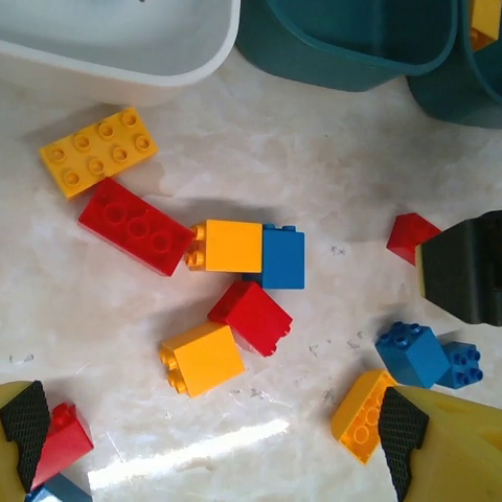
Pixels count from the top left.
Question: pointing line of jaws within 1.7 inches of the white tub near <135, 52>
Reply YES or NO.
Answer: NO

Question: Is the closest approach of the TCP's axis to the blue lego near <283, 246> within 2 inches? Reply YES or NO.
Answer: NO

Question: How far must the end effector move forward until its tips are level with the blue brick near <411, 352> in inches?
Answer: 6.8 inches

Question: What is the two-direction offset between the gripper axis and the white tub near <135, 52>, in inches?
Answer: left by 2.1 inches, then up by 2.9 inches

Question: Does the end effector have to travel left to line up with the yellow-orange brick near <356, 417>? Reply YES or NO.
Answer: NO

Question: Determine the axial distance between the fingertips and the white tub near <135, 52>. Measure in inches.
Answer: 9.2 inches

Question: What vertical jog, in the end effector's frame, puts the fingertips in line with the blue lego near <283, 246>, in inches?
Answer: down by 1.7 inches

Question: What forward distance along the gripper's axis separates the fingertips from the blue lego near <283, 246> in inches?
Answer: 7.0 inches

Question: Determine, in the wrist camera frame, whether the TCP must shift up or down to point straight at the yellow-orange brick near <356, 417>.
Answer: down

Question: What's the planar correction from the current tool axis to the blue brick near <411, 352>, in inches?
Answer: right by 5.8 inches, then down by 5.0 inches

